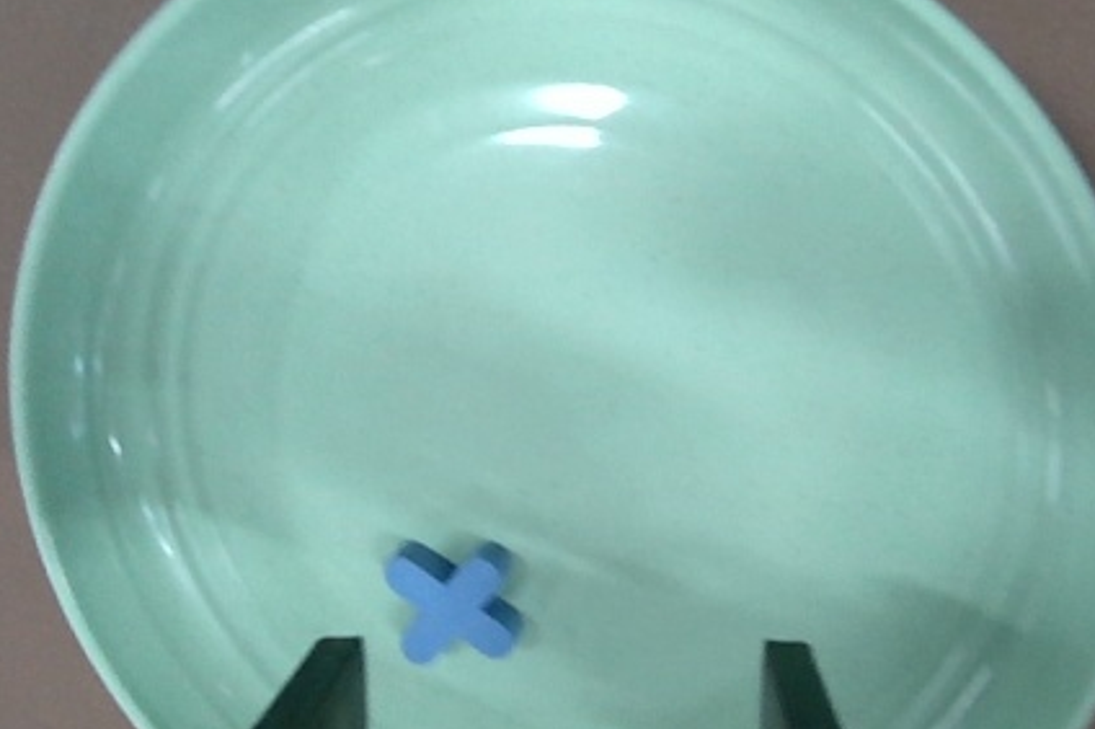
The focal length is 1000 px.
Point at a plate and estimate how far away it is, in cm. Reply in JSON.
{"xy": [923, 280], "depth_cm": 17.0}
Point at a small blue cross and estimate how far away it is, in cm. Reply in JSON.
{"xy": [458, 601], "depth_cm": 19.5}
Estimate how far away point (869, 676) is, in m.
0.188
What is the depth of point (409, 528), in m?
0.201
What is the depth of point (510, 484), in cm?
19.5
